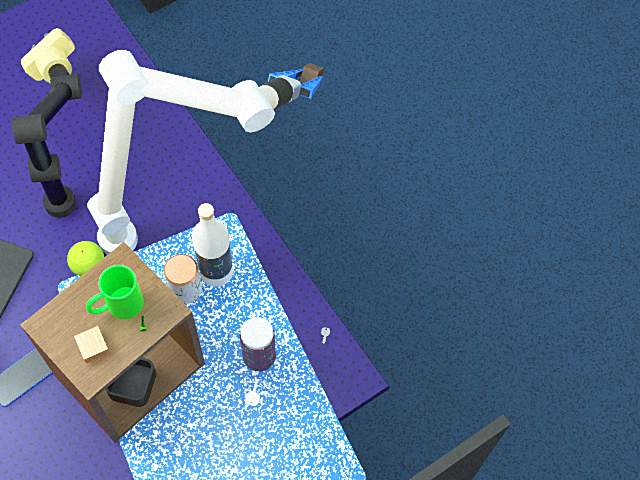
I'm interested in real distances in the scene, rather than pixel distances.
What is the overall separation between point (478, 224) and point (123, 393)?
1.595 m

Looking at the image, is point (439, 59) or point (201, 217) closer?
point (201, 217)

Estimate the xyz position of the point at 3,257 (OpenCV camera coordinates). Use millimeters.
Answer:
(-708, 39, 2318)

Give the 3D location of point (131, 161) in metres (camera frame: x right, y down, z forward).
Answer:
(-0.444, -0.185, 2.444)

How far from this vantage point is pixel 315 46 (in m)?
3.708

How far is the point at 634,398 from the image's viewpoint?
3173mm

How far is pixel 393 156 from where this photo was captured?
11.552 ft

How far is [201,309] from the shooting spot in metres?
2.285

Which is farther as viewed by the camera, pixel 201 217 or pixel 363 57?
pixel 363 57

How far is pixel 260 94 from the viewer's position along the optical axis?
6.340 ft

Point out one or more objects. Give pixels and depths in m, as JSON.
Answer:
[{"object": "cube", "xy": [311, 72], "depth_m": 2.177}, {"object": "tray", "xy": [134, 384], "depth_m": 2.190}]

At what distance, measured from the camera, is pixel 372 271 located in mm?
3337

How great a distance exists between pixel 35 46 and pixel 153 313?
31.62 inches

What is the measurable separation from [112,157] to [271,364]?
0.557 metres

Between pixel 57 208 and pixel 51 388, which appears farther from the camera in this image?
pixel 57 208

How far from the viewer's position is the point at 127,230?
232.5 cm

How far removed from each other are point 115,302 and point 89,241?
1.509 feet

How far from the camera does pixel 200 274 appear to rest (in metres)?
2.295
